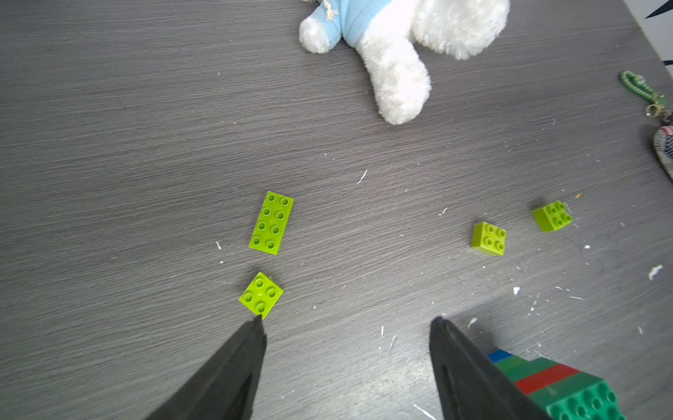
How far does the hand have to reach forward to get level with the lime square brick at 260,295 in cm? Just the number. 11.0
In this wrist-cam shot, is the lime square brick at 260,295 on the left or the right side of the fingers? left
